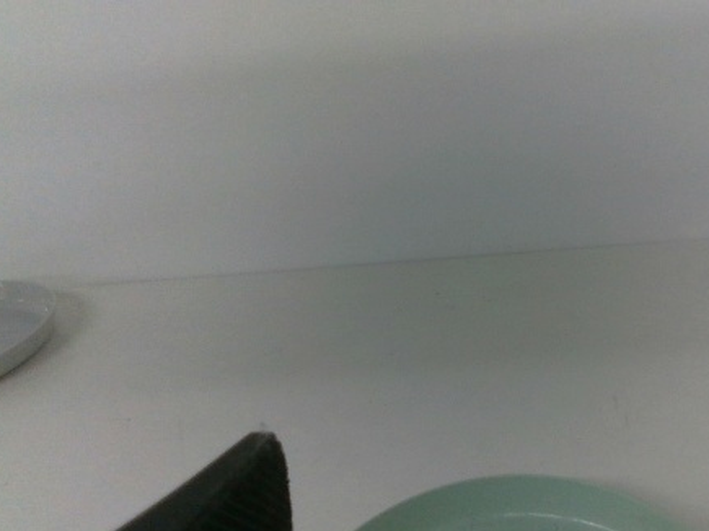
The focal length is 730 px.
Along the approach axis, how far is the pale mint green bowl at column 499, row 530 ahead of the jaws? -> 0.192 metres
